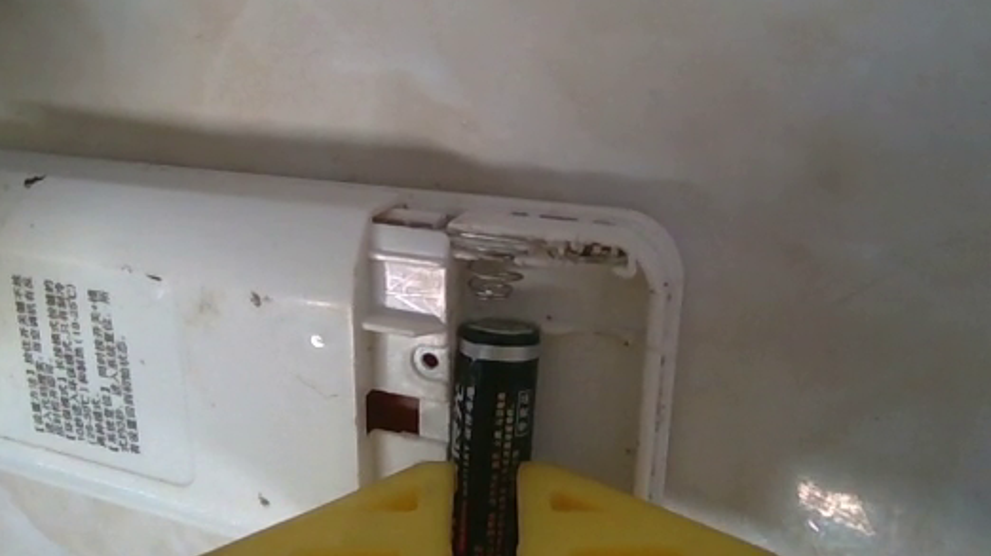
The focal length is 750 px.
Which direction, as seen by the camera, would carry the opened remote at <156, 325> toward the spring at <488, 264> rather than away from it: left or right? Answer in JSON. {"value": "right"}
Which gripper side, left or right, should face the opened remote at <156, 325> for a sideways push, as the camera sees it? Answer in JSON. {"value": "left"}
